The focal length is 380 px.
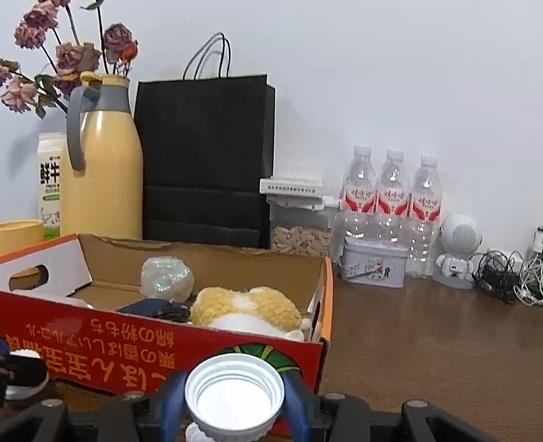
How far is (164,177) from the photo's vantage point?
661 millimetres

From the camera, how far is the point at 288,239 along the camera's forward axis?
0.614m

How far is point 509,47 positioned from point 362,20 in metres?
0.320

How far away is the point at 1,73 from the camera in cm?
61.1

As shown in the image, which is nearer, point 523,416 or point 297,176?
point 523,416

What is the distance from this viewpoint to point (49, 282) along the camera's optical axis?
0.384 meters

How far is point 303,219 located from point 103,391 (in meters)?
0.430

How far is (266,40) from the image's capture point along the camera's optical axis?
0.707 m

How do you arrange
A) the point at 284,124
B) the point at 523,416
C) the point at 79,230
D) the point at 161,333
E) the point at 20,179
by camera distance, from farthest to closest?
the point at 20,179 → the point at 284,124 → the point at 79,230 → the point at 523,416 → the point at 161,333

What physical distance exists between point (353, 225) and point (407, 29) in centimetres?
42.0

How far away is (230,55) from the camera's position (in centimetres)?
68.5

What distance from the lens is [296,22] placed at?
0.694 metres

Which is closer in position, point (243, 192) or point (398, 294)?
point (398, 294)

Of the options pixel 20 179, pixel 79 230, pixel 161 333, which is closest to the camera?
pixel 161 333

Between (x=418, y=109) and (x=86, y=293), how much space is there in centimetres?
65.4

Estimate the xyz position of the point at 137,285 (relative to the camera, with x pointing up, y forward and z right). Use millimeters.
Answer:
(-79, 456, -170)

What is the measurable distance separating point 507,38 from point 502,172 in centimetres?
29.7

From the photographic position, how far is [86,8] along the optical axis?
48.6 centimetres

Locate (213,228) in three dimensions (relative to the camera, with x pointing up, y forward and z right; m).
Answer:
(-0.012, 0.642, -0.098)

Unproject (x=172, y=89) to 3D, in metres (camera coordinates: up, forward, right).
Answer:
(0.245, 0.649, -0.173)

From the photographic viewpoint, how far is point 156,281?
0.388 m

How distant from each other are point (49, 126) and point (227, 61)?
1.514ft

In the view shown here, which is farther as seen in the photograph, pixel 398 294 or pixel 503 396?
pixel 398 294
